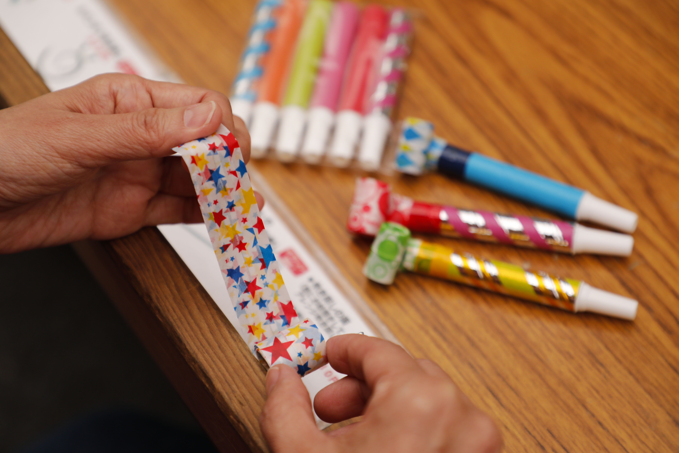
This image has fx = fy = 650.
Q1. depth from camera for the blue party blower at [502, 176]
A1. 13.5 inches

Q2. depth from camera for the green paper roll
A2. 12.3 inches

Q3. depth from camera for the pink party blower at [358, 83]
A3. 14.7 inches

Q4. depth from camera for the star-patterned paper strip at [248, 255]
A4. 11.0 inches

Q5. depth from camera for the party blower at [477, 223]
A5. 12.9 inches

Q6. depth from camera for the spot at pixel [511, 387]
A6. 11.8 inches

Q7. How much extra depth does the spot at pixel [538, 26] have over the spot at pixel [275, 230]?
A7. 2.6 inches

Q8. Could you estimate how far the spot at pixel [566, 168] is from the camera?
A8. 14.0 inches

